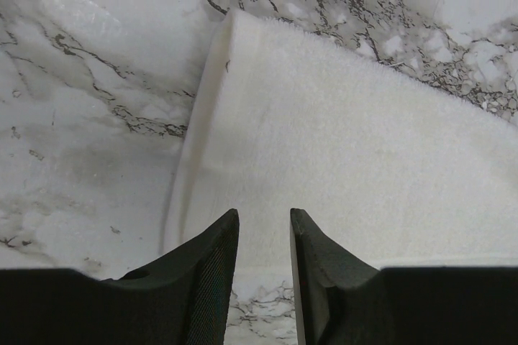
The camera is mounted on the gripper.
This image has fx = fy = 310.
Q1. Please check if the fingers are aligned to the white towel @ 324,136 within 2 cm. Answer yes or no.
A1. No

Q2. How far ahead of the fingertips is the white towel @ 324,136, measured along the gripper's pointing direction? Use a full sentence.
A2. Along the gripper's pointing direction, the white towel @ 324,136 lies ahead of the fingertips by 6.6 cm.

